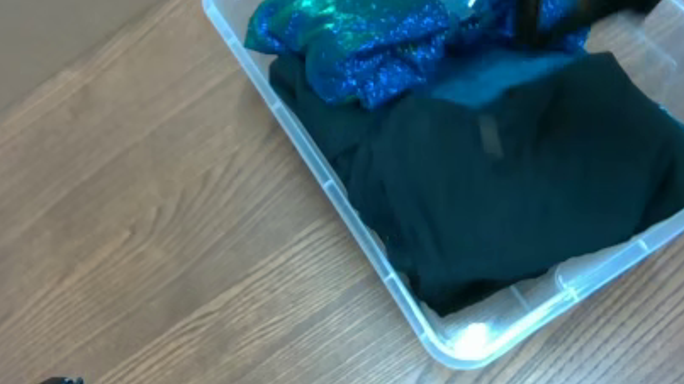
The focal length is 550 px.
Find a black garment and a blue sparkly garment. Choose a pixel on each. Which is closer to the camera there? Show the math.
Black garment: pixel (499, 187), depth: about 35.1 cm
Blue sparkly garment: pixel (401, 0), depth: about 40.4 cm
Compare the depths: 35.1 < 40.4
Closer to the camera: black garment
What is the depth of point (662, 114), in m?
0.38
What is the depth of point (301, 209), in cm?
52.8
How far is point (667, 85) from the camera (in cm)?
41.2
